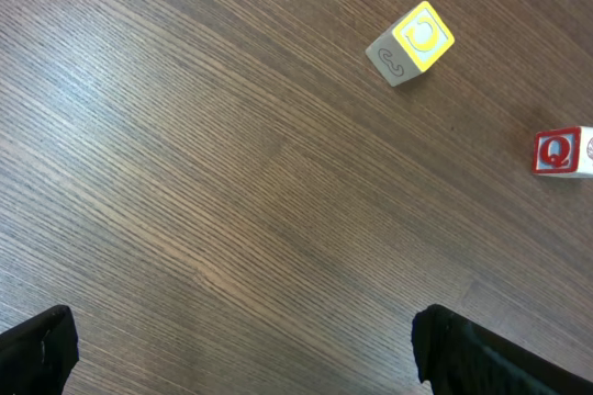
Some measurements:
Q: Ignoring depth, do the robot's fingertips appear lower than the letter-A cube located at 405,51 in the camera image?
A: Yes.
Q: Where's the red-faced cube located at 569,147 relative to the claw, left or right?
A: right
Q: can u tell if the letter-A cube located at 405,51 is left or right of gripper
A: Going by the photo, right.
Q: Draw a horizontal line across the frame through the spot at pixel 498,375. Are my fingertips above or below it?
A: The fingertips appear above the spot at pixel 498,375 in the frame.
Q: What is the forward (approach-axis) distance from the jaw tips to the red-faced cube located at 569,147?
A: The red-faced cube located at 569,147 is 14.9 cm ahead.
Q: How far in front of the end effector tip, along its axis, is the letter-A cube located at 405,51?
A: Still 14.4 cm.
